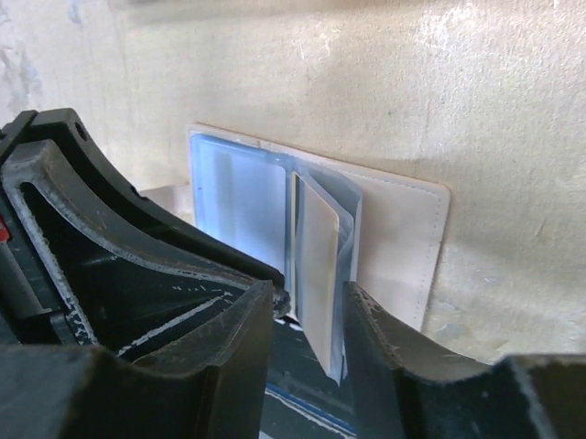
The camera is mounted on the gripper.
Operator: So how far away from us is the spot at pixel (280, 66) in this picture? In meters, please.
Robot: approximately 0.19 meters
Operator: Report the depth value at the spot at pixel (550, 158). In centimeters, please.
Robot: approximately 13 centimeters
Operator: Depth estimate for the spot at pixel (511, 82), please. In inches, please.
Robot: approximately 5 inches
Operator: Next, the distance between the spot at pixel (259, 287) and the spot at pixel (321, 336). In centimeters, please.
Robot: approximately 9 centimeters
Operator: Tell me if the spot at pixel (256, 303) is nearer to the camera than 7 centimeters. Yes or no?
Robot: no
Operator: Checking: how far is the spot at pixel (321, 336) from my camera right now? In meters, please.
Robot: approximately 0.21 meters
